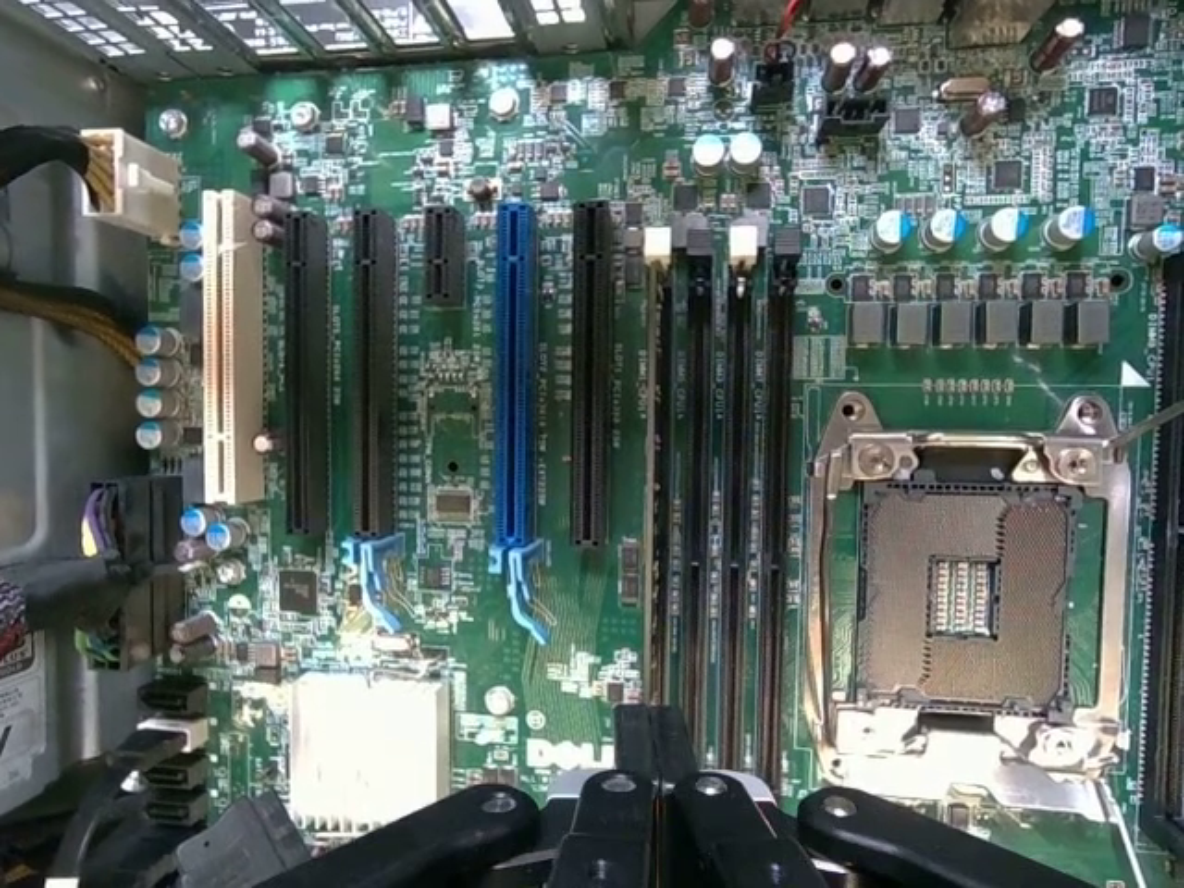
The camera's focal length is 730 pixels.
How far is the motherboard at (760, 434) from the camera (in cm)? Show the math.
Physical span ≈ 27.0 cm
Edges: (147, 421), (1153, 443)
Apparent span = √((1153 - 147)² + (443 - 421)²) = 1006 px
Depth = focal length × physical span / apparent span = 730 × 27.0 / 1006 = 19.6 cm
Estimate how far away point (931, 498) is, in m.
0.184
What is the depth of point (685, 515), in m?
0.194
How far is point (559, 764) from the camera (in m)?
0.204
